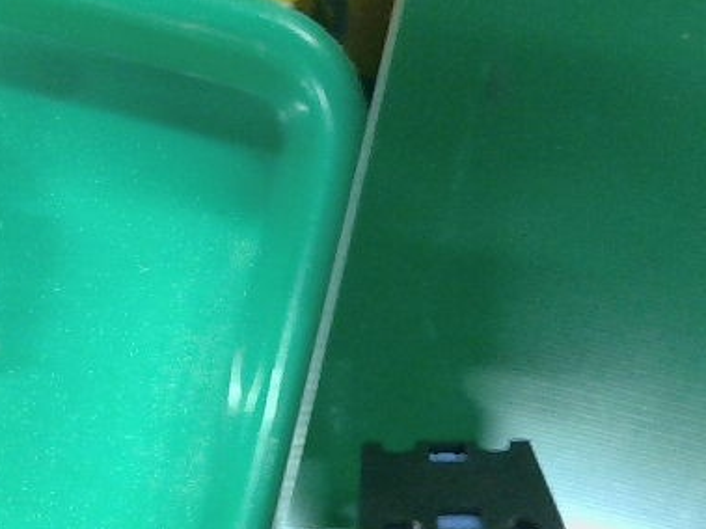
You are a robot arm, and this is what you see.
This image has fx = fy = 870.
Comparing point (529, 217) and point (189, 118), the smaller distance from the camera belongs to point (529, 217).
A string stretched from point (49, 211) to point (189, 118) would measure two inches.
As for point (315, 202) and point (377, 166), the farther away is point (315, 202).
